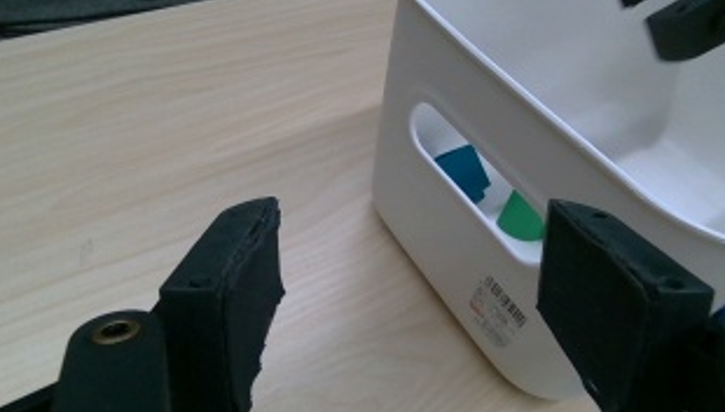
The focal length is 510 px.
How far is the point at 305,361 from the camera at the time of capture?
0.820 ft

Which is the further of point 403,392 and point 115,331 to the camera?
point 403,392

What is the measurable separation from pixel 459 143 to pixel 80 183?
239mm

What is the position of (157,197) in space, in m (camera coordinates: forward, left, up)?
(0.304, 0.122, 0.005)

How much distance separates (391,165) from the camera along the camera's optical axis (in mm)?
259

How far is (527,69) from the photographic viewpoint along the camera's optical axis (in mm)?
335

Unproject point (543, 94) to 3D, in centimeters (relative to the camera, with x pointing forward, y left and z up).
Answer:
(36.7, -13.1, 8.0)

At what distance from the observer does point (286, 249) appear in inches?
11.44

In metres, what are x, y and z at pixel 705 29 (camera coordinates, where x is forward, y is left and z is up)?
(0.180, -0.123, 0.063)

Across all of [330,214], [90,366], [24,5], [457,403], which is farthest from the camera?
[24,5]

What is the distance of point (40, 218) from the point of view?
28.6 centimetres

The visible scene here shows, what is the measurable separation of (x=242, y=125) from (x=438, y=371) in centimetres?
20.7

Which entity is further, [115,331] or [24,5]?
[24,5]

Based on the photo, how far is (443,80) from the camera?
0.643 feet

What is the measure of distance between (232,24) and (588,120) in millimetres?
295

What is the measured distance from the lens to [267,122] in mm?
354

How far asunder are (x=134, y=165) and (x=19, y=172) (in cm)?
6.5

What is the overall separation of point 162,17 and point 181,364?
413mm

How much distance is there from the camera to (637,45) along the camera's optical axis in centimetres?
35.5

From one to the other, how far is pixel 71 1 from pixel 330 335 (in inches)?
65.67

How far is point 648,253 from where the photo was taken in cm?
7.6

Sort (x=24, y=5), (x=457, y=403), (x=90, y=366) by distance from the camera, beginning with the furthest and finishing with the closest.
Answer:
1. (x=24, y=5)
2. (x=457, y=403)
3. (x=90, y=366)

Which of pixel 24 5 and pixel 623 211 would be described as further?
pixel 24 5
